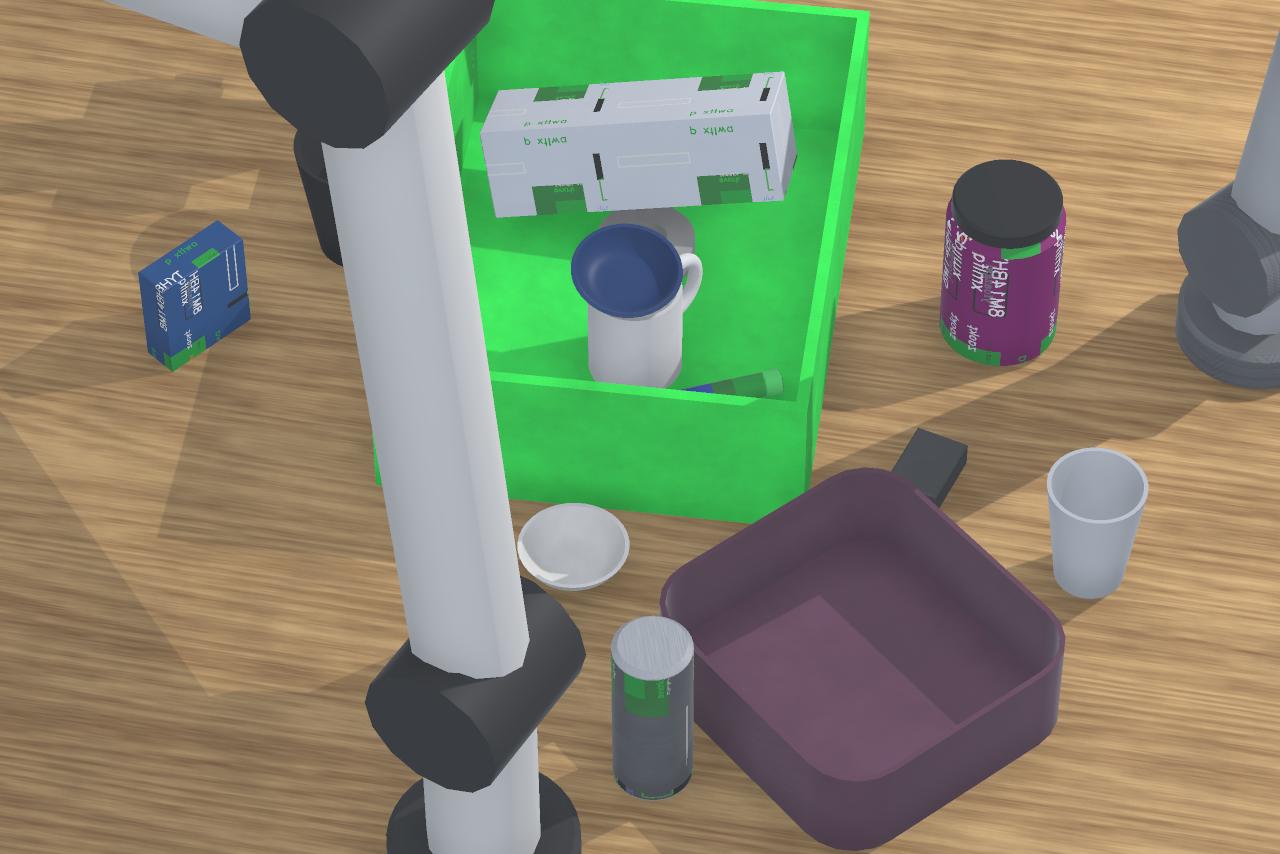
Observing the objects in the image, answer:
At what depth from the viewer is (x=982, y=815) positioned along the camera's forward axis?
298.8 centimetres

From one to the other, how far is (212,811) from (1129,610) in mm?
637

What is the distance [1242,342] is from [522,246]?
52.9 cm

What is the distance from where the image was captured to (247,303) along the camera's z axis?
3.28m

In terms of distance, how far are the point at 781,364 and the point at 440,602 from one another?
59.9cm

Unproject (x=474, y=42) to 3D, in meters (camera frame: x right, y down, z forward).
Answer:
(-0.123, -0.286, 3.389)

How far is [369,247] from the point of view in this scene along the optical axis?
2519 millimetres

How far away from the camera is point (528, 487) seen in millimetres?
3164

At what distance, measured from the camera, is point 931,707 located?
3.04 metres

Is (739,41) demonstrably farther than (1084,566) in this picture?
Yes

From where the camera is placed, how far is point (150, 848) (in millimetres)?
2973

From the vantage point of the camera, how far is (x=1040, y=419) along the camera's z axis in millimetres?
3223

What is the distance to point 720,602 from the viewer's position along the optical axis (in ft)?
10.13

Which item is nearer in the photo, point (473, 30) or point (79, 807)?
point (473, 30)

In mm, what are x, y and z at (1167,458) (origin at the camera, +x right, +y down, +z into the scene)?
(370, 22, 3198)

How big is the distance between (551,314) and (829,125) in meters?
0.28
